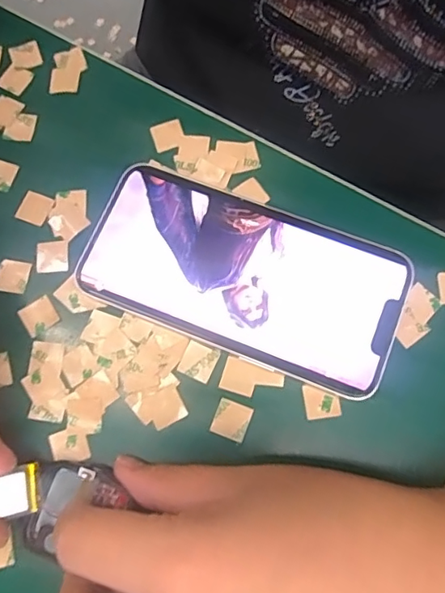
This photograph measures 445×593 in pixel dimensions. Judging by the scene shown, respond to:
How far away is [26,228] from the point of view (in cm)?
26.2

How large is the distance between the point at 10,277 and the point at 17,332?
2.7 cm

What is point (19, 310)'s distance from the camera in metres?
0.253

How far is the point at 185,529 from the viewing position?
0.535 ft

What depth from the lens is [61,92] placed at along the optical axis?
283mm

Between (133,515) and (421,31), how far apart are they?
20.5cm

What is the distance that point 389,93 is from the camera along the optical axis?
247 mm

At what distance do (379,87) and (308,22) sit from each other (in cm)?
4.8

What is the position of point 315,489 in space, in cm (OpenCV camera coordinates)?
(3.2, 6.6, 18.3)

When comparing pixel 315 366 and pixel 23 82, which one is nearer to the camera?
pixel 315 366

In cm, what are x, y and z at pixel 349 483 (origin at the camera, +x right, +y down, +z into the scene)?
(4.5, 6.6, 18.8)

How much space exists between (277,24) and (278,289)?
14.0 centimetres

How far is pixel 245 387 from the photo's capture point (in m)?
0.238

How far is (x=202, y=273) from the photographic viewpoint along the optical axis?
0.243 metres

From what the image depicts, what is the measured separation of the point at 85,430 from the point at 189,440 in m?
0.046

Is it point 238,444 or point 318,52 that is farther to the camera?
point 318,52

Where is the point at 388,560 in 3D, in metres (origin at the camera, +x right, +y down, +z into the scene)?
(0.052, 0.082, 0.166)

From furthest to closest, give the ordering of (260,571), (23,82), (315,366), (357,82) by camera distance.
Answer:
(23,82) → (357,82) → (315,366) → (260,571)

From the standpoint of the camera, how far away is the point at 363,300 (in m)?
0.236

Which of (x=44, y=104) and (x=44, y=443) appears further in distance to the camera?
(x=44, y=104)

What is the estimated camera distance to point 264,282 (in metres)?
0.240

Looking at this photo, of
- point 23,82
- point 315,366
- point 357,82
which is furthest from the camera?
point 23,82

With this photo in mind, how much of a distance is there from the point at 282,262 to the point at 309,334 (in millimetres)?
35
